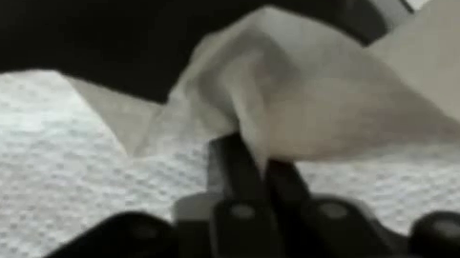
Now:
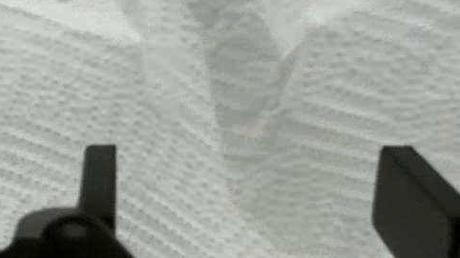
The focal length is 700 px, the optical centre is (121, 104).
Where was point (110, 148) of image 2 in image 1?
moved
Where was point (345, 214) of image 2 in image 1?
out of view
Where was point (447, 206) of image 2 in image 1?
on the gripper
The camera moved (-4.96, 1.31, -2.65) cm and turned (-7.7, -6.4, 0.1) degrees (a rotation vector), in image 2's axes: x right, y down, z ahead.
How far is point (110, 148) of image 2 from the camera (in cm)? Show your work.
In image 1: it moved, so can't triangulate
Estimated depth ~ 15.9 cm
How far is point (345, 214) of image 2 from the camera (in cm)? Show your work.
In image 1: out of view, so can't triangulate
Estimated depth ~ 21.9 cm
